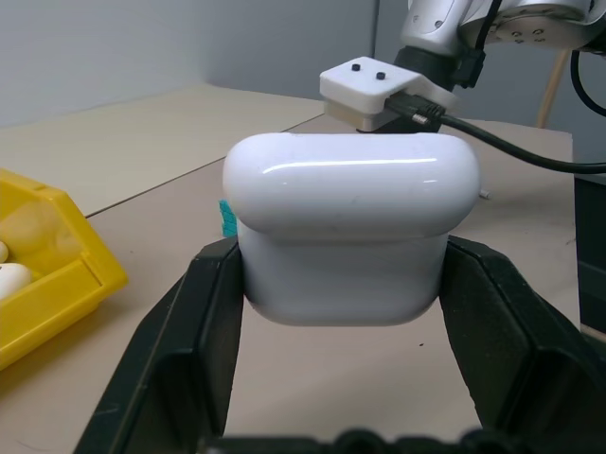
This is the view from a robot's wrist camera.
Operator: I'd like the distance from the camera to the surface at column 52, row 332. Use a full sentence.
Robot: The distance from the camera to the surface at column 52, row 332 is 7.5 in.
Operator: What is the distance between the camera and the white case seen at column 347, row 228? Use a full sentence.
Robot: From the lens, the white case seen at column 347, row 228 is about 2.8 in away.
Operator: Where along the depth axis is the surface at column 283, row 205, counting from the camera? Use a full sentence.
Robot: The surface at column 283, row 205 has a depth from the camera of 2.7 in.
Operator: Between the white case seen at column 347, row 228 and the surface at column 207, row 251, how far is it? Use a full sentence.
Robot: The distance of the surface at column 207, row 251 from the white case seen at column 347, row 228 is about 1.3 in.
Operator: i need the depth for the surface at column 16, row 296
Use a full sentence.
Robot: In this image, the depth of the surface at column 16, row 296 is roughly 7.2 in.
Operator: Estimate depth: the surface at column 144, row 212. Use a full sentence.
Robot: The camera is separated from the surface at column 144, row 212 by 13.6 in.
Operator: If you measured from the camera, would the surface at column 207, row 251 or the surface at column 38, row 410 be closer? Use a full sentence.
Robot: Of the two, the surface at column 207, row 251 and the surface at column 38, row 410, the one nearest the camera is the surface at column 207, row 251.
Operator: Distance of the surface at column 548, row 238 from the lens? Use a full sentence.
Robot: The estimated depth of the surface at column 548, row 238 from the camera is 12.2 in.
